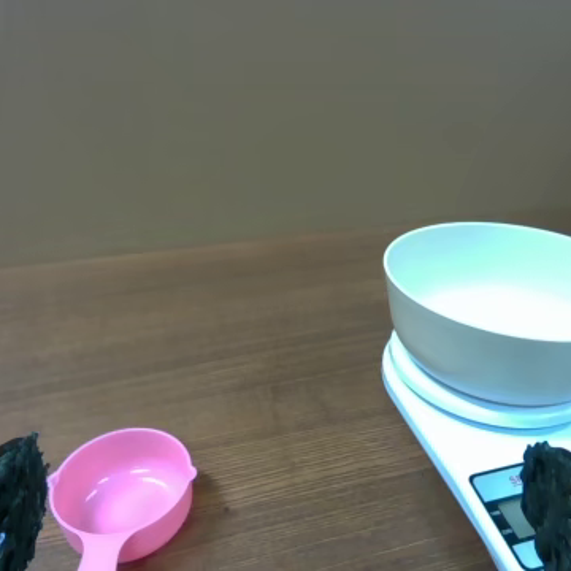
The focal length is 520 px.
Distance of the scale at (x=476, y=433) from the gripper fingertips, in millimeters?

250 millimeters

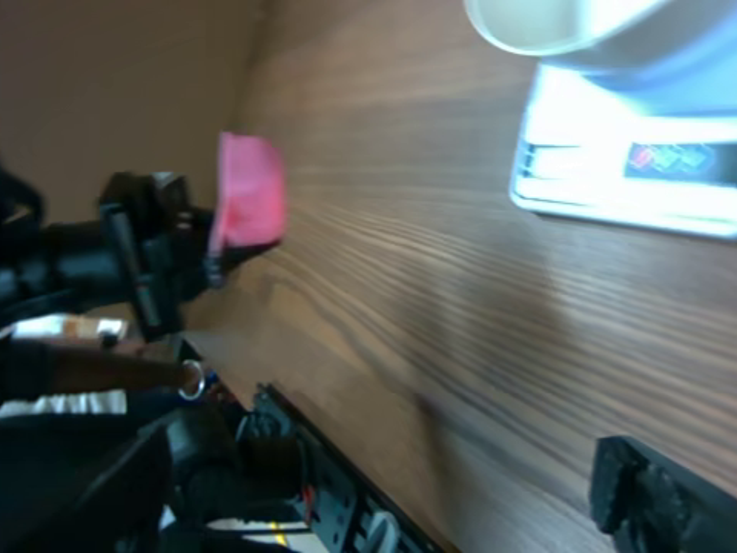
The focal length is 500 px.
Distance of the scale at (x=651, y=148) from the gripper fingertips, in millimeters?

259 millimeters

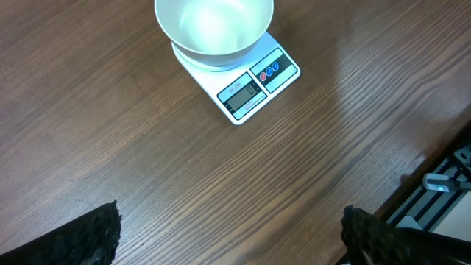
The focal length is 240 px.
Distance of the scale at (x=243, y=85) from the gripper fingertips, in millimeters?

321 millimeters

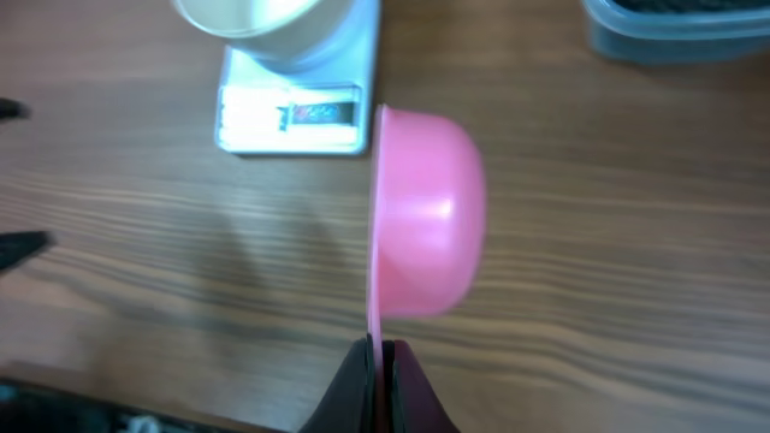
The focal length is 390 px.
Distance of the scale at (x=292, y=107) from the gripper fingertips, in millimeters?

320 millimeters

